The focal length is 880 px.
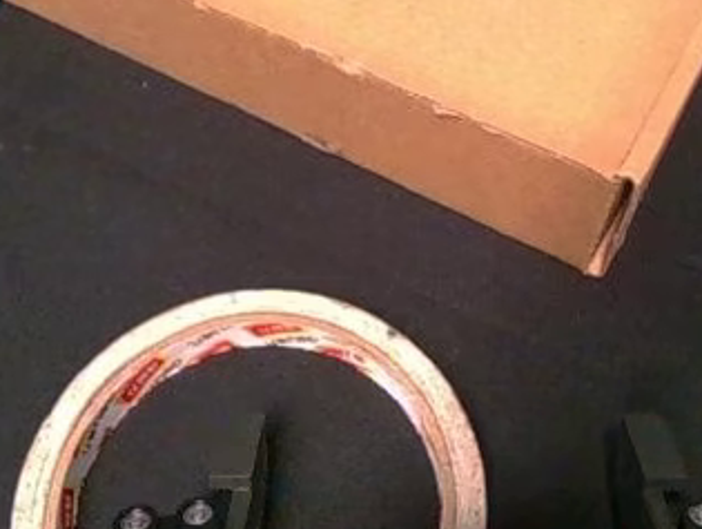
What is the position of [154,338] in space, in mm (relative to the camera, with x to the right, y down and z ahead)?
(-43, 16, 201)

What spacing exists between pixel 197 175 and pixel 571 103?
103mm

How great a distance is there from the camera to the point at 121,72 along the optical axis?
251 mm

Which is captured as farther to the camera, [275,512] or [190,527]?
[275,512]

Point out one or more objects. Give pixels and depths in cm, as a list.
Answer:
- white tape (460, 487): 18.2 cm

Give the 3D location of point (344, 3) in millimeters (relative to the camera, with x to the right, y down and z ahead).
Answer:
(-2, -79, 259)

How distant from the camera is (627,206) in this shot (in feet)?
0.60

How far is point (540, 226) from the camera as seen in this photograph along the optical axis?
0.677 feet

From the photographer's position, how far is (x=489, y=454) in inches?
7.50

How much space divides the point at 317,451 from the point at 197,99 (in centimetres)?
10.6

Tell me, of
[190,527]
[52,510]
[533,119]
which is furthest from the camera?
[533,119]

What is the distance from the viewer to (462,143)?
7.74 inches

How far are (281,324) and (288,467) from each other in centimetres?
3.2

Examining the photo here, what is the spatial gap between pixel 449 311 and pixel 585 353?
33 mm

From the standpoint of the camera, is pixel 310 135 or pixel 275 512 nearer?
pixel 275 512

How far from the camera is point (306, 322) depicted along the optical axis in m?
0.20

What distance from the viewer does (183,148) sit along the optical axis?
0.774ft

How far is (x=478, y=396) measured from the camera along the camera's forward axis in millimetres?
197
